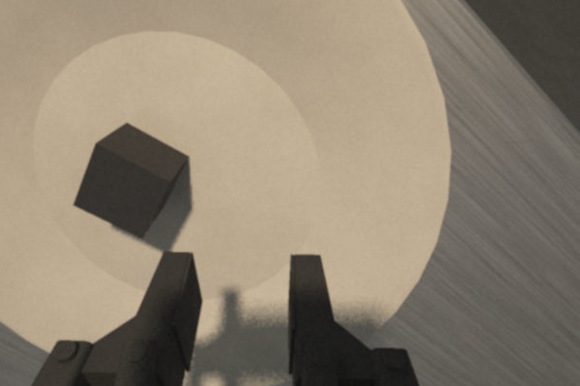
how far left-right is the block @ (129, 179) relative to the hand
It's 4.6 cm left.
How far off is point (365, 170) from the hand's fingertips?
Point (365, 170) is 7.9 cm away.
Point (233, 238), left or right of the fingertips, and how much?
1.2 cm left or so.
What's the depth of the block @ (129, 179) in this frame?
14.7 cm from the camera.
